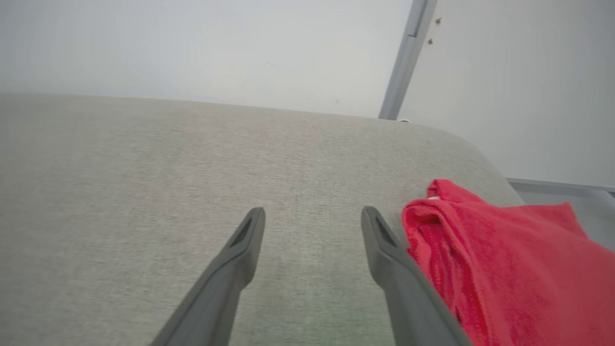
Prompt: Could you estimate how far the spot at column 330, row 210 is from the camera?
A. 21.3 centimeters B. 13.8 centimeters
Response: A

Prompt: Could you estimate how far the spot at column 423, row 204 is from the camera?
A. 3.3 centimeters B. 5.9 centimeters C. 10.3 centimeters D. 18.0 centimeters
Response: D

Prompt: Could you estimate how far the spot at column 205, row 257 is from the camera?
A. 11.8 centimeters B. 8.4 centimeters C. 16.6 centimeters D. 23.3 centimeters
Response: C

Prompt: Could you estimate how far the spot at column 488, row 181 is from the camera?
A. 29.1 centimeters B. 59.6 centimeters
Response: A

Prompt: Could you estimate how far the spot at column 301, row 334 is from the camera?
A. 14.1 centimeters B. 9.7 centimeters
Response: A

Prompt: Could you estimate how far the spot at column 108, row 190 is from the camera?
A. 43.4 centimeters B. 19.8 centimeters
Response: B

